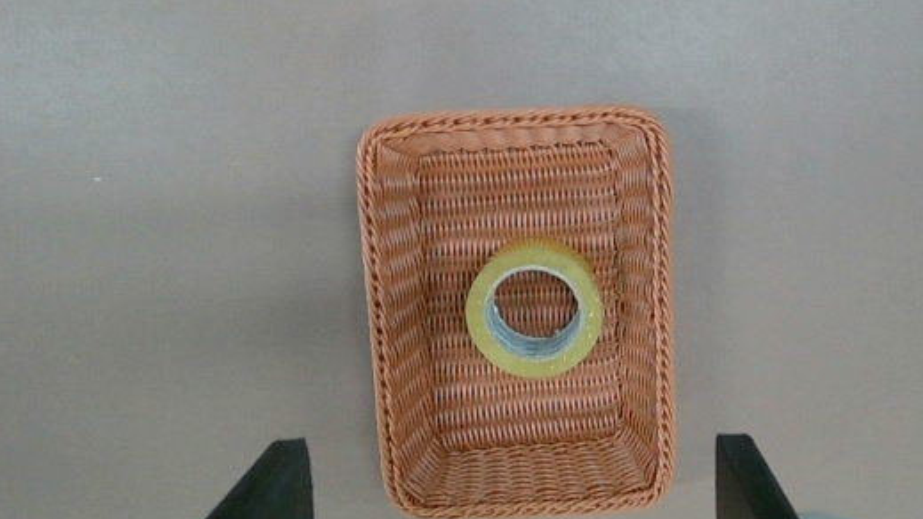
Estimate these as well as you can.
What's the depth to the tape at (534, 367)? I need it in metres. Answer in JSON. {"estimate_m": 0.569}
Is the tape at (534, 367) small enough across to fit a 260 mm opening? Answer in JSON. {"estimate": true}
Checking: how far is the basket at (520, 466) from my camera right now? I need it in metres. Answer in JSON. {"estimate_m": 0.611}
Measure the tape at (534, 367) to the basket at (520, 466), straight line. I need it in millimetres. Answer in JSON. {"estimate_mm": 109}
